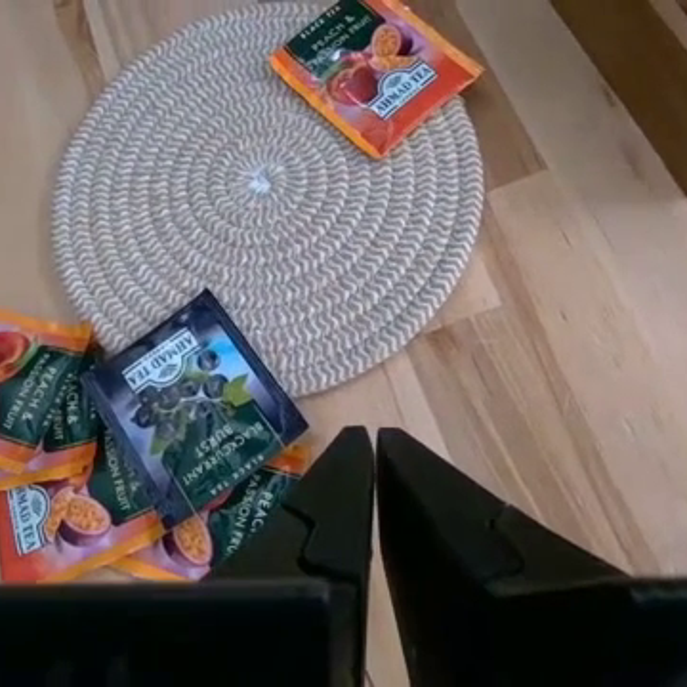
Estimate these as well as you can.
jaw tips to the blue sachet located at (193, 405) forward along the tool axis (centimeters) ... 12.5
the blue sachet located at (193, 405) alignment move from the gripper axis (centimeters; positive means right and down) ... -6.1, 5.3
